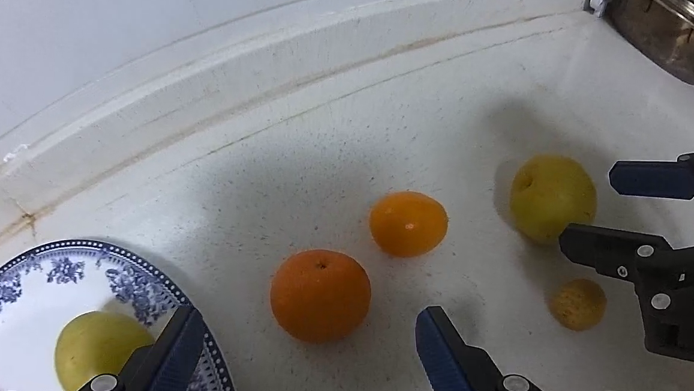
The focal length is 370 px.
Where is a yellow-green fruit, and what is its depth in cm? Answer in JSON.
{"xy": [552, 191], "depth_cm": 14.2}
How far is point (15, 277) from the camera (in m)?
0.17
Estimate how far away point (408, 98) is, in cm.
24.4
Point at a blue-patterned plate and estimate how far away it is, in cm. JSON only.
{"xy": [55, 272], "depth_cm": 16.9}
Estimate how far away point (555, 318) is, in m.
0.14
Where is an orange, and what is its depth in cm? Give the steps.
Location: (318, 289)
Edge pixels: (270, 291), (369, 301)
Size in the image = sqrt((369 - 270)**2 + (301 - 291)**2) = 100 px
Actual size ~ 3.8 cm
Distance = focal length * actual size / size in the image = 370 * 3.8 / 100 = 14.1 cm
